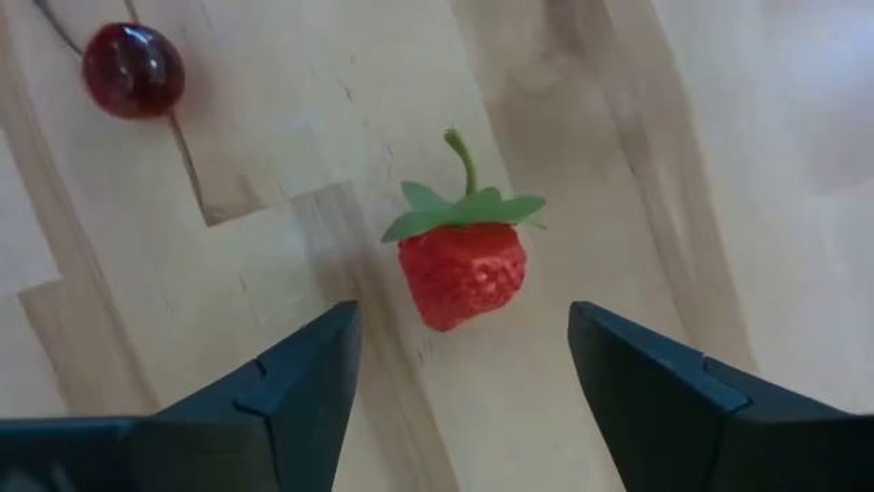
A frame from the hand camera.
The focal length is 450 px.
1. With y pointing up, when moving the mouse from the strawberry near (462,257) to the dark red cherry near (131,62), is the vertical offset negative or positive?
positive
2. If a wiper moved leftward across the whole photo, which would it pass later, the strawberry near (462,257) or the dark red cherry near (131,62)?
the dark red cherry
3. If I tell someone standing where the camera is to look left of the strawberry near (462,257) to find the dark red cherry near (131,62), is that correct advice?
yes
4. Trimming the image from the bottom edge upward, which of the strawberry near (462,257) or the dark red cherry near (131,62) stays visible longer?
the dark red cherry
